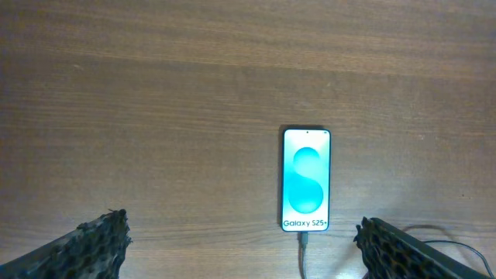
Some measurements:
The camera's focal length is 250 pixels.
Prompt: Is the gripper to the left of the phone in the image?
Response: yes

Prompt: Camera-to-phone range (cm)?
Response: 38.8 cm

